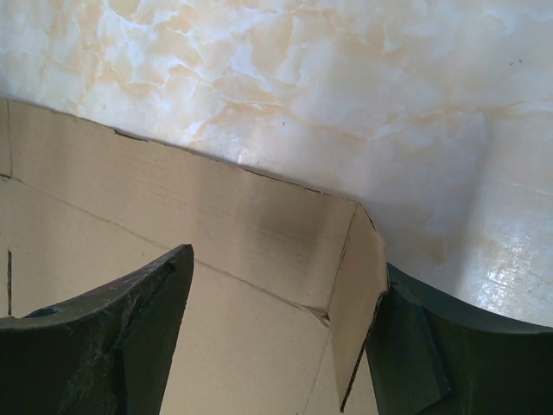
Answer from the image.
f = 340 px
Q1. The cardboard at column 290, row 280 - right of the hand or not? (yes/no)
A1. yes

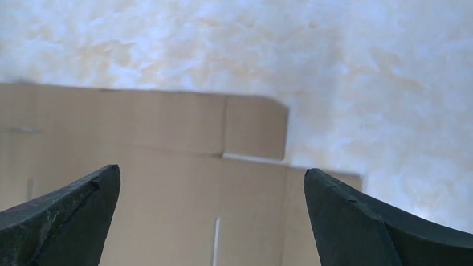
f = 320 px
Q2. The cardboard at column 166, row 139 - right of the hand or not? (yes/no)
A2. no

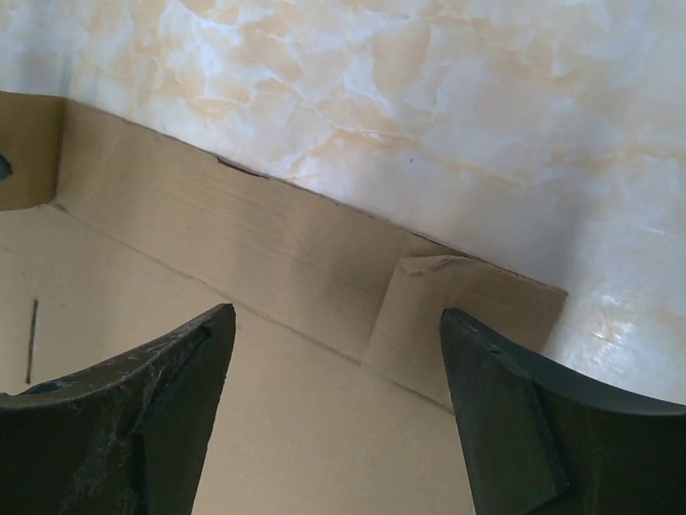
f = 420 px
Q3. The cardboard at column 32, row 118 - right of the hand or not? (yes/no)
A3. no

